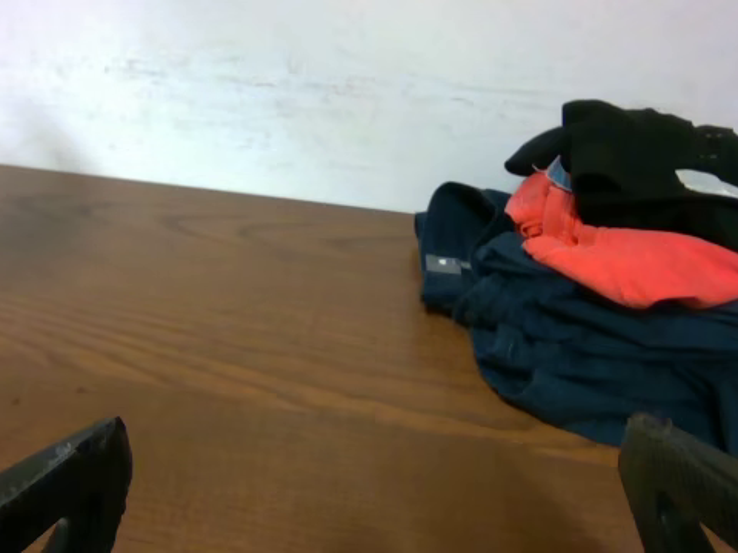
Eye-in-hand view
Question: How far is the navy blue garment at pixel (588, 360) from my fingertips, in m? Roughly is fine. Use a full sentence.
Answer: The Euclidean distance from the gripper fingertips to the navy blue garment at pixel (588, 360) is 0.29 m.

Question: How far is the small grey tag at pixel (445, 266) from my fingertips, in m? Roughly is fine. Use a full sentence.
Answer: The Euclidean distance from the gripper fingertips to the small grey tag at pixel (445, 266) is 0.34 m.

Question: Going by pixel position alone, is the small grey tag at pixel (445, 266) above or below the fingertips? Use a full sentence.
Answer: In the camera image, the small grey tag at pixel (445, 266) is above the fingertips.

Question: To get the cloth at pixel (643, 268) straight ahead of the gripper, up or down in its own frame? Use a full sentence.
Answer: In the end effector's frame, pointing straight at the cloth at pixel (643, 268) requires the gripper to move down.

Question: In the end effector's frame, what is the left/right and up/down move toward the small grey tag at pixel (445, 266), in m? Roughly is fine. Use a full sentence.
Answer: The alignment correction needed for the small grey tag at pixel (445, 266) in the gripper frame is 0.06 m right and 0.10 m down.

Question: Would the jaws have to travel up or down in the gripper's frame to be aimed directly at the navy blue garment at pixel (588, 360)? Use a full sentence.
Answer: In the tool frame, the vertical direction toward the navy blue garment at pixel (588, 360) is down.

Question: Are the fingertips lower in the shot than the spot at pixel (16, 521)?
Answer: No.

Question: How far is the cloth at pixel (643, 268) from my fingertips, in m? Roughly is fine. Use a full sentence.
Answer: The Euclidean distance from the gripper fingertips to the cloth at pixel (643, 268) is 0.29 m.

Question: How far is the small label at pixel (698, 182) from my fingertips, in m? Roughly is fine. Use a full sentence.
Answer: The Euclidean distance from the gripper fingertips to the small label at pixel (698, 182) is 0.36 m.

